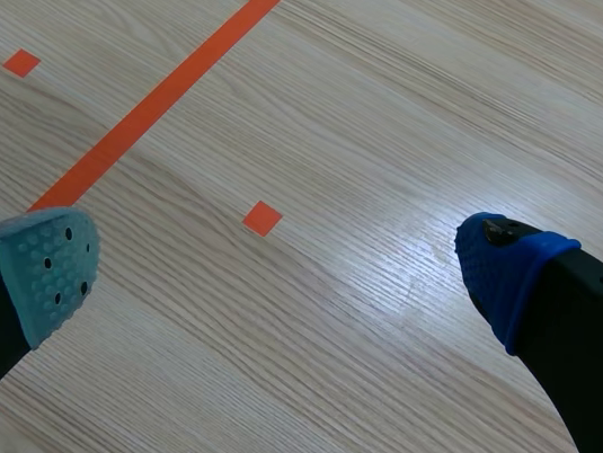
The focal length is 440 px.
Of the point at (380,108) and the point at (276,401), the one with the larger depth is the point at (380,108).
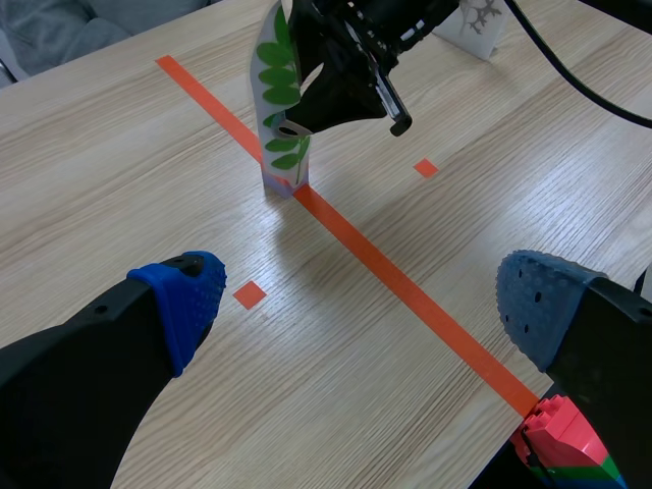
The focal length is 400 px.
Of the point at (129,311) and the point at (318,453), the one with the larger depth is the point at (318,453).
